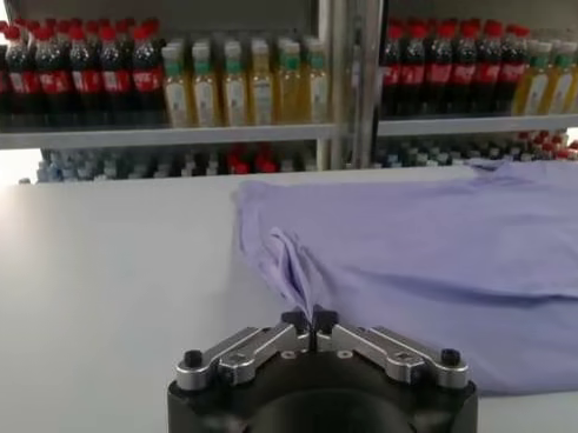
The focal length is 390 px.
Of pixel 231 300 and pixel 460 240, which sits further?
pixel 460 240

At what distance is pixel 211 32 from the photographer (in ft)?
4.023

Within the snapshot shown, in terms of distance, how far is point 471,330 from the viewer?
275 mm

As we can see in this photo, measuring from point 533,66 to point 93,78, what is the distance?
1.158 meters

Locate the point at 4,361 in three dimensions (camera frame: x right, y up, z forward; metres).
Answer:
(-0.186, -0.095, 0.247)

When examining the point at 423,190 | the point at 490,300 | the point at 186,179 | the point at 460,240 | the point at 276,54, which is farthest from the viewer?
the point at 276,54

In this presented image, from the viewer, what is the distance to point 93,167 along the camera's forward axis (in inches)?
44.37

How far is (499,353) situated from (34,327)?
1.076 feet

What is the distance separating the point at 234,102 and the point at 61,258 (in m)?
0.734

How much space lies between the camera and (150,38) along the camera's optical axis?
0.949 m

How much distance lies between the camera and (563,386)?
236 millimetres

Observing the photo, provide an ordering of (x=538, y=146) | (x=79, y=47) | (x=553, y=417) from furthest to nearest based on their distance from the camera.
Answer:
1. (x=538, y=146)
2. (x=79, y=47)
3. (x=553, y=417)

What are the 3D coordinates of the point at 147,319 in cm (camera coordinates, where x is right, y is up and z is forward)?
(-10.4, -7.6, 28.3)

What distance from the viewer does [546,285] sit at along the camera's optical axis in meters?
0.301

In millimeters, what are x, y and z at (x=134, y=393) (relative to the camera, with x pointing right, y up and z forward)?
(-92, -106, 228)

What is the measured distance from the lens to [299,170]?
46.72 inches

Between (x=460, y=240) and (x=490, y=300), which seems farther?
(x=460, y=240)

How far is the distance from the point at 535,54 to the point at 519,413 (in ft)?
3.748

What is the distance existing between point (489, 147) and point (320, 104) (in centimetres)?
66.9

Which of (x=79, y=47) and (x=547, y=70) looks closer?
(x=79, y=47)

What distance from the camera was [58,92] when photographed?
0.934m

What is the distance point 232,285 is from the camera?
31.8 centimetres

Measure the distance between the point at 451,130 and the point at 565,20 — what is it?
0.747 metres
